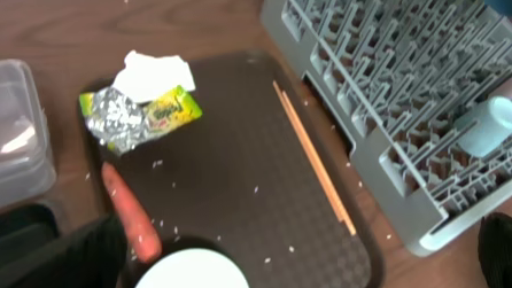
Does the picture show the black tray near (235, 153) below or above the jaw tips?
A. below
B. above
B
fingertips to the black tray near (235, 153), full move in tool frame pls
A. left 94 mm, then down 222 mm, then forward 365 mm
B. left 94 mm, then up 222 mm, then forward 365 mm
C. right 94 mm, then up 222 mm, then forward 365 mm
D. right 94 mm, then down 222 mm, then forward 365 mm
A
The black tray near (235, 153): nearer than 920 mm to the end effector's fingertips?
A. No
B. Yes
B
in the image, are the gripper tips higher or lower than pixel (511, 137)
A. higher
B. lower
B
